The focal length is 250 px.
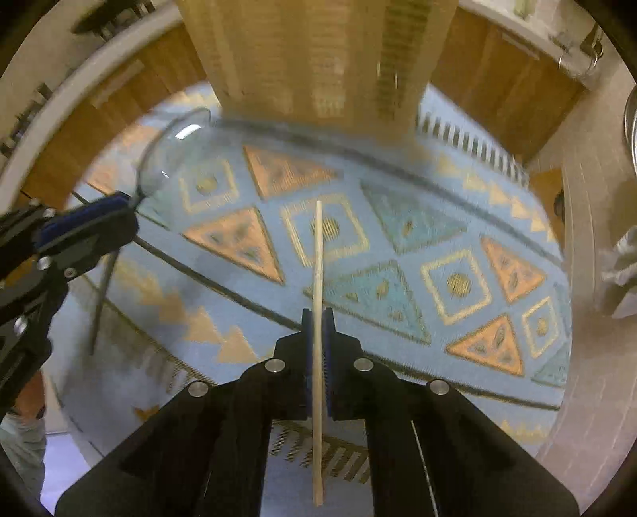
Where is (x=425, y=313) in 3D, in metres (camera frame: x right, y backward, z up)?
(0.072, -0.152, -0.037)

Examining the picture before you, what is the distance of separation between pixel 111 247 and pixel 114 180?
0.20m

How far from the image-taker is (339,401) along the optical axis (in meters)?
0.07

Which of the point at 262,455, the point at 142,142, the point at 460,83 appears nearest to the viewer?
the point at 262,455

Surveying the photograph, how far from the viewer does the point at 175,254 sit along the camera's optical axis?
6.63 inches

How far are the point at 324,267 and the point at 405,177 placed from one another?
0.322 ft

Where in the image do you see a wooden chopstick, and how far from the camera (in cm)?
(317, 255), 15.2 cm

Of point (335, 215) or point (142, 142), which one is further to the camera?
point (142, 142)

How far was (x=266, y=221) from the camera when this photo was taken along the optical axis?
17.3cm

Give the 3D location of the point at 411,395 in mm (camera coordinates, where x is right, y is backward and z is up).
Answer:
(31, -68, -45)

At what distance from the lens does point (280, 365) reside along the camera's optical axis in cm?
8.0

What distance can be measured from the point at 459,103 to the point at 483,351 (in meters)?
0.96

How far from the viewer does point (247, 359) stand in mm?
147

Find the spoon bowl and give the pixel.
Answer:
(171, 147)

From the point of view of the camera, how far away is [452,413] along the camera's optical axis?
0.05 meters

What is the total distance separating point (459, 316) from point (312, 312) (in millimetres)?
107

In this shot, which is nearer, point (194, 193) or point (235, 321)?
point (235, 321)

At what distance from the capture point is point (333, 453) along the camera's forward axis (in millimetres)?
126

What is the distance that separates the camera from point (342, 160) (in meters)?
0.19
